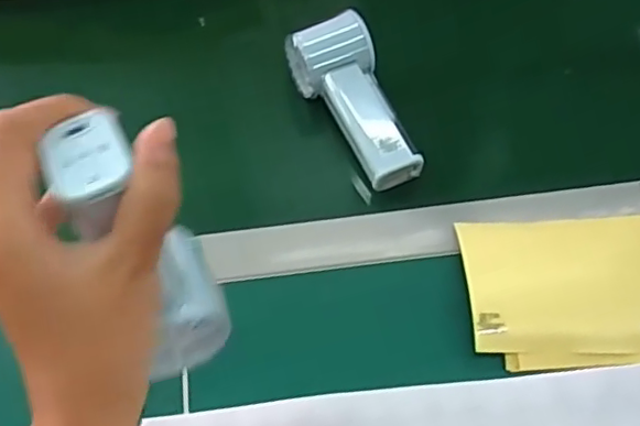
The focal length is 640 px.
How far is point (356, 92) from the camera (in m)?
0.48
